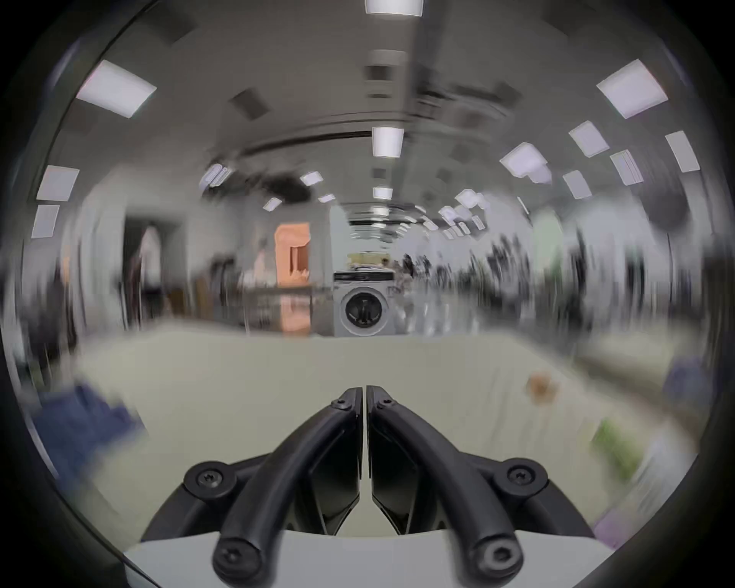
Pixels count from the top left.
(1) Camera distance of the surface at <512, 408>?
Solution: 0.405 metres.
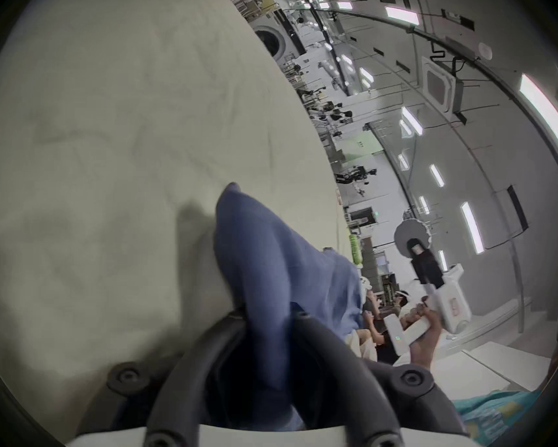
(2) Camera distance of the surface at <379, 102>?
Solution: 5.490 metres.
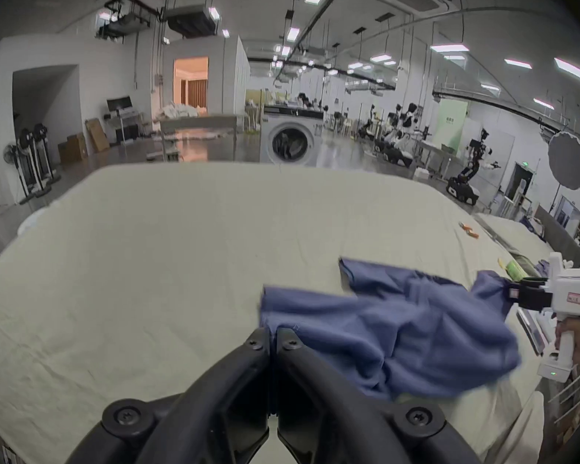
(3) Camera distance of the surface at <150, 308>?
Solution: 0.271 metres.
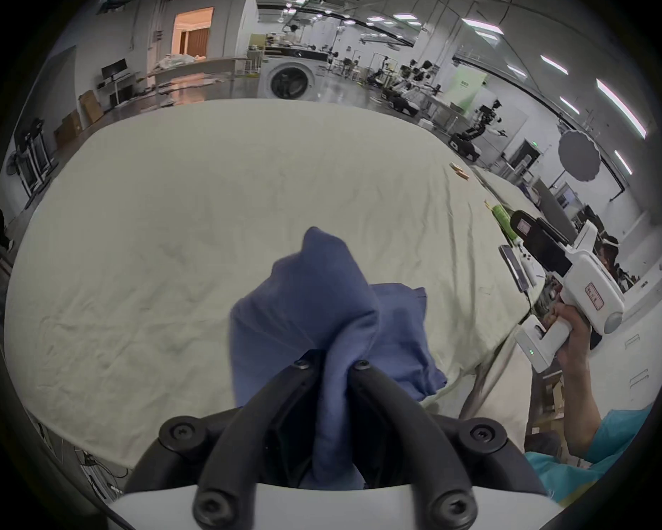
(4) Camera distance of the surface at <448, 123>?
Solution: 3.939 metres.
